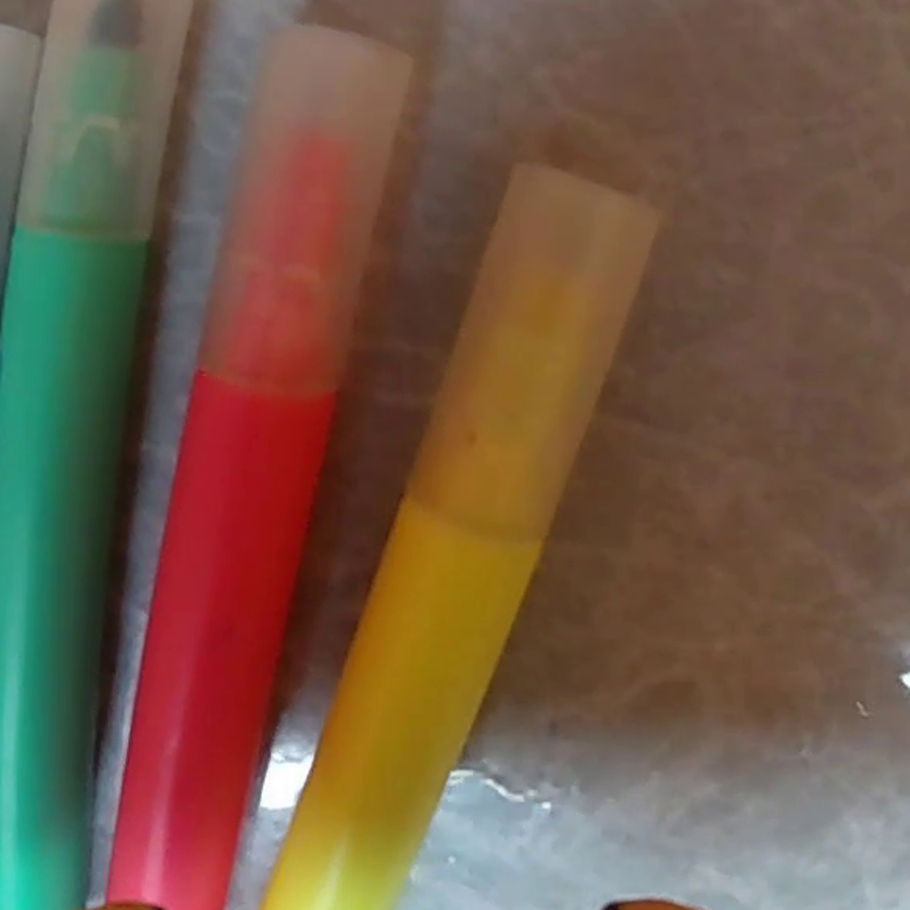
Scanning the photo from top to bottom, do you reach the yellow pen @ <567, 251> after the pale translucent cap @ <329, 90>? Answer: yes
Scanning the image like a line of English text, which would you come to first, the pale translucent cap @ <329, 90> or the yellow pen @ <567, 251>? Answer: the pale translucent cap
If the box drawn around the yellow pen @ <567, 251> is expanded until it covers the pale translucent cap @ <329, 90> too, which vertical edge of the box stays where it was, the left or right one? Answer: right
